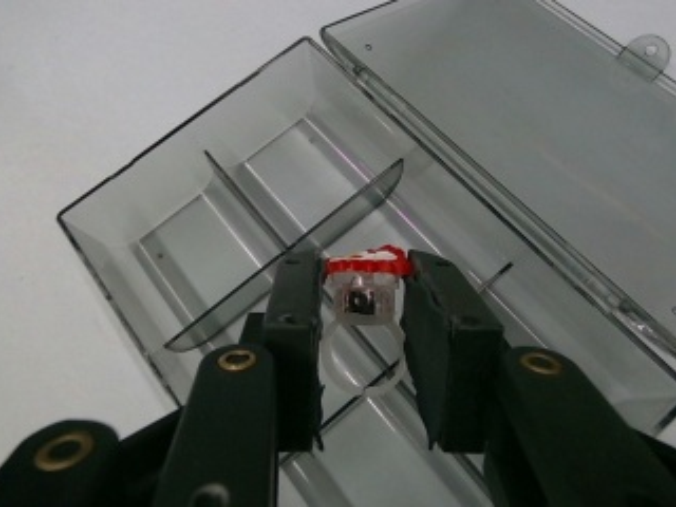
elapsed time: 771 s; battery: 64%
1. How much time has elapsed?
771 seconds
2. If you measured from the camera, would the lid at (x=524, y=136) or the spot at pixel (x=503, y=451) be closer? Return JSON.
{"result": "spot at pixel (x=503, y=451)"}
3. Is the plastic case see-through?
Yes, it is.
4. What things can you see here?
A dark gripper, a small ring-like item with a red top, and an open clear case with dividers on a white surface.
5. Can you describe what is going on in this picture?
A dark gripper is holding a small ring-shaped item with a red top and a clear, pale band. Behind it, an open transparent plastic case with dividers sits on a white surface. The case looks empty.
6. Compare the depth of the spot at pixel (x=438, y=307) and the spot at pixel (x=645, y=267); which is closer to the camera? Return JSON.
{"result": "spot at pixel (x=438, y=307)"}
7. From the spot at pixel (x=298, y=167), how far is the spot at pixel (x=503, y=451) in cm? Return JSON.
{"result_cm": 16.9}
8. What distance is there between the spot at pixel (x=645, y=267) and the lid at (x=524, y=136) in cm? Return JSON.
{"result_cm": 7.3}
